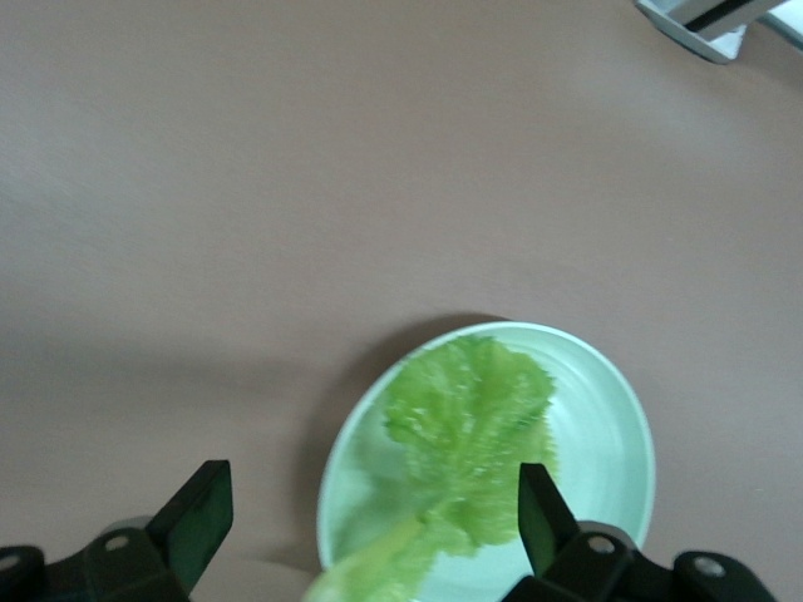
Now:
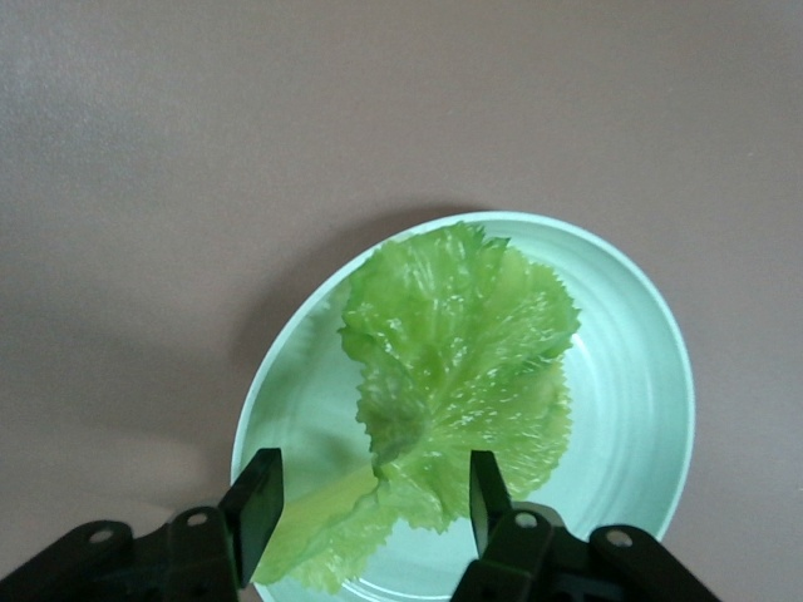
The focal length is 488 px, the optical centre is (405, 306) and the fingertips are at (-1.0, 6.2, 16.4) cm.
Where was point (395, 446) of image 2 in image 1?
[430, 498]
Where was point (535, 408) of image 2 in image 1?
[529, 455]
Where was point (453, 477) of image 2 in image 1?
[475, 514]
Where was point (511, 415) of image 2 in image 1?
[512, 463]
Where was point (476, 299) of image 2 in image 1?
[476, 383]
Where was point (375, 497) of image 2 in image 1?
[421, 536]
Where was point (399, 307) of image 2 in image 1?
[422, 400]
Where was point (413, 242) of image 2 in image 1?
[427, 355]
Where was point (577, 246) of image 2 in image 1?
[544, 335]
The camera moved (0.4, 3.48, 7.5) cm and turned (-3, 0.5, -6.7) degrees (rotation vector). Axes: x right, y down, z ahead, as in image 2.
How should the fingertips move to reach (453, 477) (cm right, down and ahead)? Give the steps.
Same point in image 1: (475, 514)
Lens distortion: small, but the parallax is too slight for a reliable depth
Estimated depth ≈ 20.0 cm
Right of the camera = (x - centre x) · depth / focal length = (453 - 405) · 20.0 / 488 = 2.0 cm
Down from the camera = (y - centre y) · depth / focal length = (477 - 306) · 20.0 / 488 = 7.0 cm
From the fingertips = (right, down, depth) - fingertips = (2.0, 7.0, 20.0) - (-1.0, 6.2, 16.4) = (3.0, 0.8, 3.6) cm
Between the fingers? no
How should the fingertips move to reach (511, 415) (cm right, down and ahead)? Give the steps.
Same point in image 1: (512, 463)
Lens distortion: small
Without the rotation = (512, 463) rotated by (3, -0.5, 6.7) degrees = (489, 446)
Parallax in y = 446 - 415 = 31 px
Pixels from centre = 446 - 306 = 140 px
Depth = (focal length · move down - pixels from centre · move ahead) / parallax = (488 · 3.48 - 140 · 7.5) / 31 = (1698.24 - 1050) / 31 = 648.24 / 31 = 20.9 cm
Right of the camera = (x - centre x) · depth / focal length = (511 - 405) · 20.9 / 488 = 4.5 cm
Down from the camera = (y - centre y) · depth / focal length = (415 - 306) · 20.9 / 488 = 4.7 cm
From the fingertips = (right, down, depth) - fingertips = (4.5, 4.7, 20.9) - (-1.0, 6.2, 16.4) = (5.5, -1.5, 4.5) cm
Between the fingers? no
